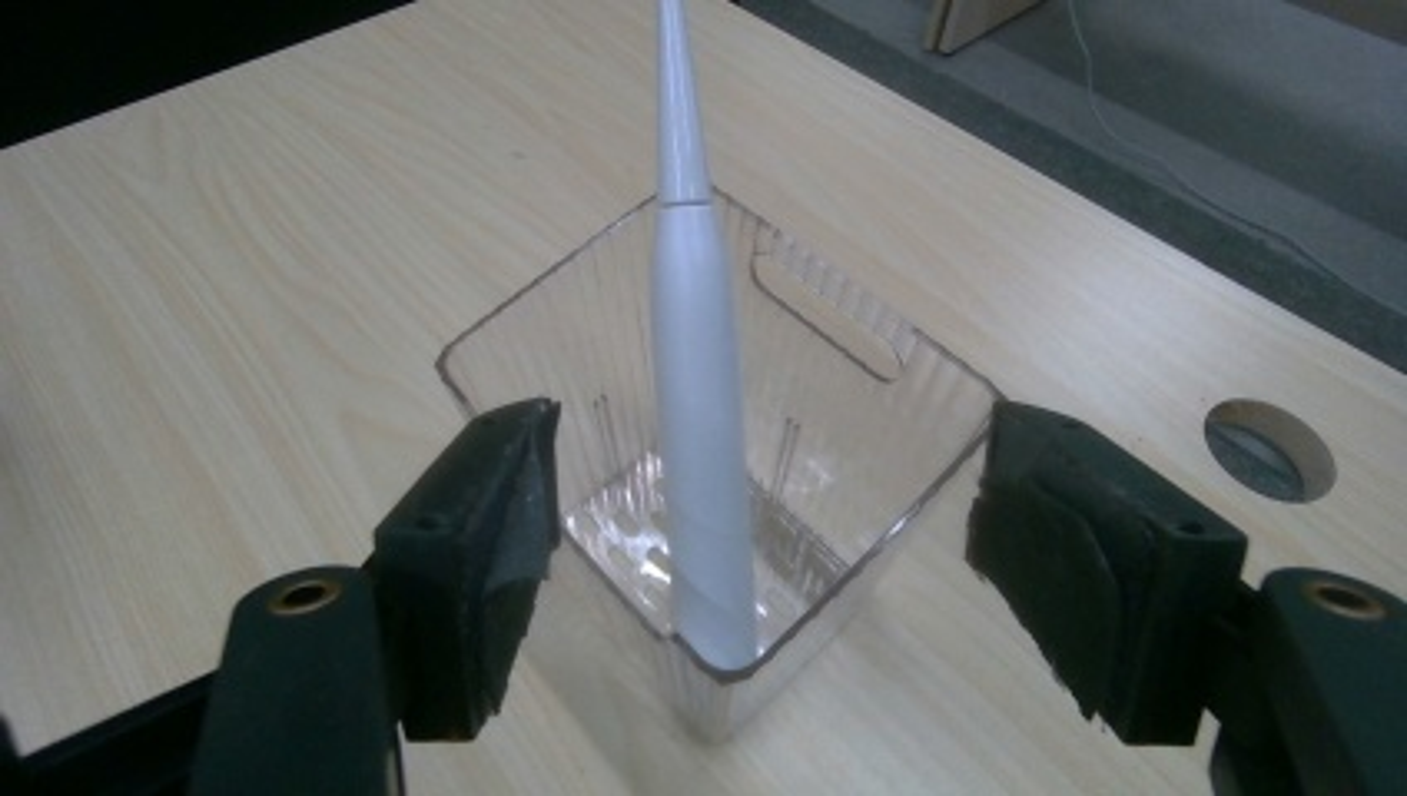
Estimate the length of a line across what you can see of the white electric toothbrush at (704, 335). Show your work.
True size ~ 2.2 cm
Edge pixels: (655, 339), (734, 334)
Apparent size = sqrt((734 - 655)**2 + (339 - 334)**2) = 79 px
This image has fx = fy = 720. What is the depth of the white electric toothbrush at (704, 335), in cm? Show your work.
Depth = focal length * true size / apparent size = 720 * 2.2 / 79 = 20.1 cm
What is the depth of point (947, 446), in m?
0.184
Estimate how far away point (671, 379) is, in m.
0.196
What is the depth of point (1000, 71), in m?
1.497
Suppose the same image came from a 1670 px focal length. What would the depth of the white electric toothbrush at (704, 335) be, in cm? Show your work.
Depth = focal length * true size / apparent size = 1670 * 2.2 / 79 = 46.5 cm
